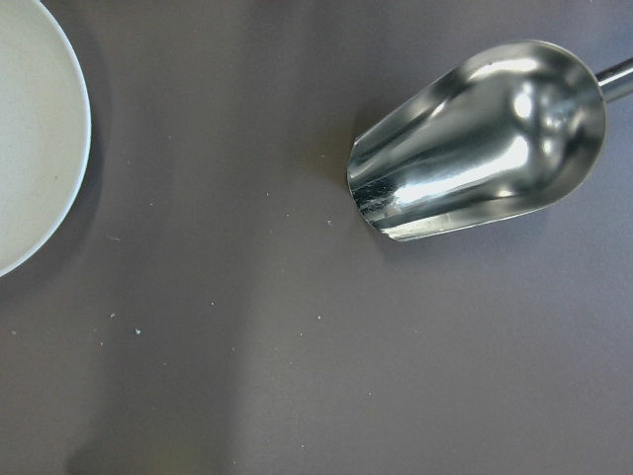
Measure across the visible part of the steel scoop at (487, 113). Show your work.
True size ≈ 9.9 cm
Edges: (469, 58), (521, 214)
Size in the image = √((521 - 469)² + (214 - 58)²) = 164 px
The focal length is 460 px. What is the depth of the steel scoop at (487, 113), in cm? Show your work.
Depth = focal length · true size / size in the image = 460 · 9.9 / 164 = 27.8 cm
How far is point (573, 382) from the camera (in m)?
0.310
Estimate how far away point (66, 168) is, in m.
0.288
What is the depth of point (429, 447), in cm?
30.9
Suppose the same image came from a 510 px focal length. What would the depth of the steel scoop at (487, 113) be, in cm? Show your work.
Depth = focal length · true size / size in the image = 510 · 9.9 / 164 = 30.8 cm
